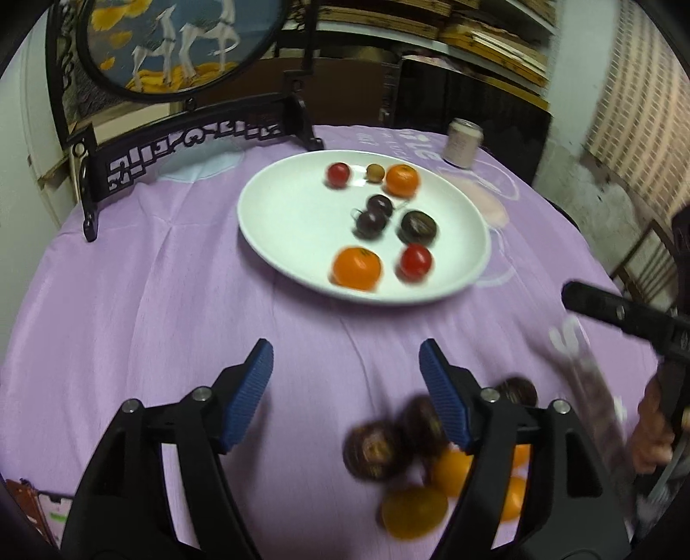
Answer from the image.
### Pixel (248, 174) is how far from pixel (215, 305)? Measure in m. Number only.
0.228

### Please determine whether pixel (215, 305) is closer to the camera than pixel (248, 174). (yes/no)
Yes

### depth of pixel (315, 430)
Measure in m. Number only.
0.141

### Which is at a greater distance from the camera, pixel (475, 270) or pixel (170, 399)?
pixel (475, 270)

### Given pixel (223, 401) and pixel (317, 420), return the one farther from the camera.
pixel (317, 420)

